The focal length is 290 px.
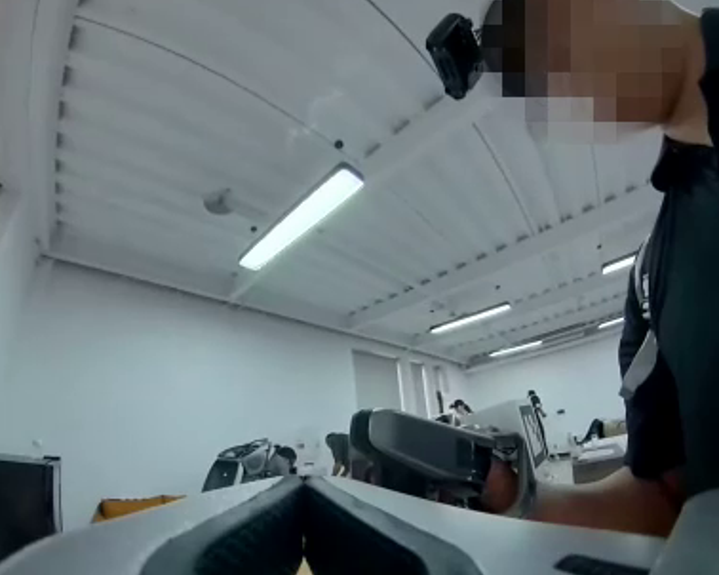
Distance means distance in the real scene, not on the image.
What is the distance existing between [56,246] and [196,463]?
2.496 m

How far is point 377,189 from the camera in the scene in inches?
81.68

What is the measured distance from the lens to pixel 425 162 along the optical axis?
207.7 cm

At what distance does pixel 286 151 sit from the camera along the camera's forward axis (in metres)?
1.833

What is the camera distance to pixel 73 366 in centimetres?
163.1

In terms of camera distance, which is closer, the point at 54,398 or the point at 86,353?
the point at 54,398

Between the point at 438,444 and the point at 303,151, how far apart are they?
202.1 cm

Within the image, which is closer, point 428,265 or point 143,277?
point 143,277

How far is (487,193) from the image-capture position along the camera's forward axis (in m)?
2.415

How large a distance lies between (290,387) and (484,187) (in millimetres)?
2875

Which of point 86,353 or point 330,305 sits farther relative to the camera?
point 330,305

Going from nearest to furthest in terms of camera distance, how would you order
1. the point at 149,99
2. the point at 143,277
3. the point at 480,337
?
1. the point at 149,99
2. the point at 143,277
3. the point at 480,337

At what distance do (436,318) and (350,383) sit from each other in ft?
5.403

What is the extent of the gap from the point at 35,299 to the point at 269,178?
7.698 ft

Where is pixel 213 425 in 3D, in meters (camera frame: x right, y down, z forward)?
(-1.426, 1.363, 2.386)

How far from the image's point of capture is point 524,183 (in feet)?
7.710

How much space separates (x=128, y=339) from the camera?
2099 millimetres

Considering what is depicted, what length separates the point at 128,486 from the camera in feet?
5.100

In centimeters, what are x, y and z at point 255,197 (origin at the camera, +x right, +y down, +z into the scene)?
(-77.0, -71.9, 210.9)

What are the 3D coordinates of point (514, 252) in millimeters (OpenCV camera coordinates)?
(1665, -409, 3058)

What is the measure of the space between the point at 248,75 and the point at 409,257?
7.344ft

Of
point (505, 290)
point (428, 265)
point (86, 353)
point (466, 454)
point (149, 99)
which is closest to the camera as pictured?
point (466, 454)

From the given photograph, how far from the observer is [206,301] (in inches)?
114.01
